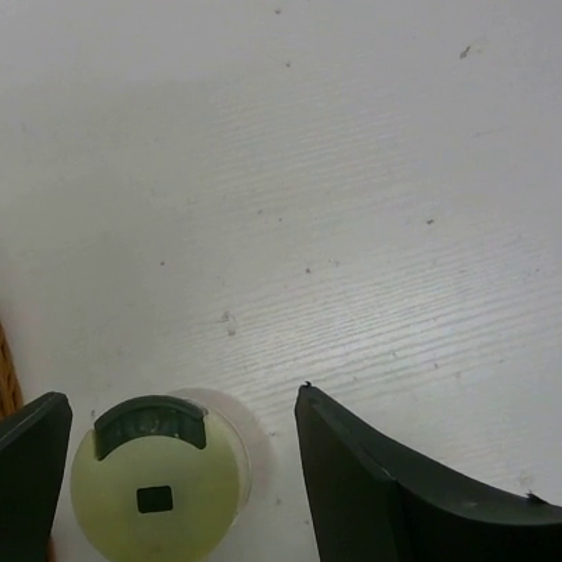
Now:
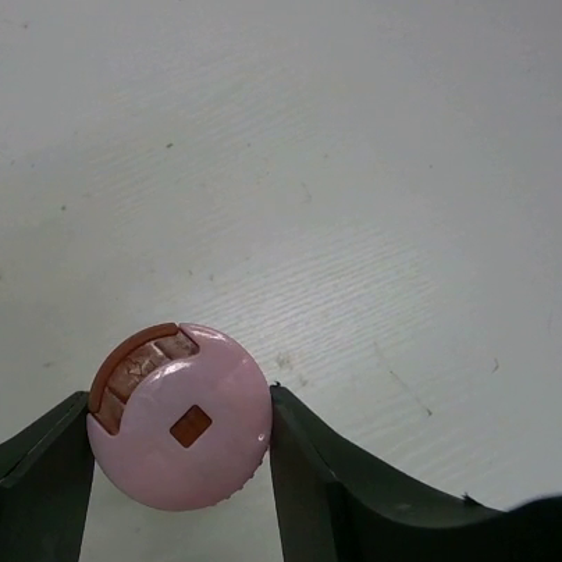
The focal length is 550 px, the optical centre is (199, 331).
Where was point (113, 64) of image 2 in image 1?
[379, 122]
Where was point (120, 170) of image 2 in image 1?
[373, 241]
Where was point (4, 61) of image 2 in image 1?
[263, 102]
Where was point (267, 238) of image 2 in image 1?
[525, 344]
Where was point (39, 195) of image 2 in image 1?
[285, 253]
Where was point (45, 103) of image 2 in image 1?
[301, 154]
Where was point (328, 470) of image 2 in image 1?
on the gripper
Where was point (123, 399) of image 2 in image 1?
moved
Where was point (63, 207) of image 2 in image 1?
[308, 271]
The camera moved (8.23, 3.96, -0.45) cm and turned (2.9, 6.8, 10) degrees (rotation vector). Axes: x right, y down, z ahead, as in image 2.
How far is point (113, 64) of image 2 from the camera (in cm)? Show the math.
In image 1: (379, 122)
Lens distortion: small
With the camera's turn undone = (379, 122) rotated by (-2.9, -6.8, -10) degrees = (272, 137)
Shift in x = 272 - 113 = 159 px
Pixels from centre = 272 - 199 = 73 px
Depth = (focal length * move right - pixels from centre * move ahead) / shift = (550 * 8.23 - 73 * (-0.45)) / 159 = (4526.5 - (-32.85)) / 159 = 4559.35 / 159 = 28.7 cm
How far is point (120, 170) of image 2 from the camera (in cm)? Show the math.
In image 1: (373, 241)
Lens distortion: small
With the camera's turn undone = (373, 241) rotated by (-2.9, -6.8, -10) degrees = (288, 249)
Shift in x = 288 - 120 = 168 px
Pixels from centre = 288 - 199 = 89 px
Depth = (focal length * move right - pixels from centre * move ahead) / shift = (550 * 8.23 - 89 * (-0.45)) / 168 = (4526.5 - (-40.05)) / 168 = 4566.55 / 168 = 27.2 cm
